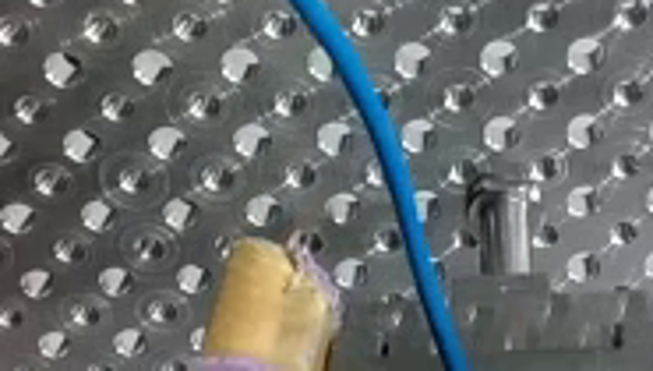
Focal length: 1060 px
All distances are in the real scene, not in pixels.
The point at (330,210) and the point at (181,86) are 5 cm apart.
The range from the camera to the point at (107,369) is 31 cm.
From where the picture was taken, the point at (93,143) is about 27 cm away.
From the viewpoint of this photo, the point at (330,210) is 27 cm away.
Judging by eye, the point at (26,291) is 29 cm from the camera.
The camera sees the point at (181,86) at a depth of 25 cm.
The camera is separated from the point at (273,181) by 27 cm.
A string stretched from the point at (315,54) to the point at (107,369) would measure 11 cm.
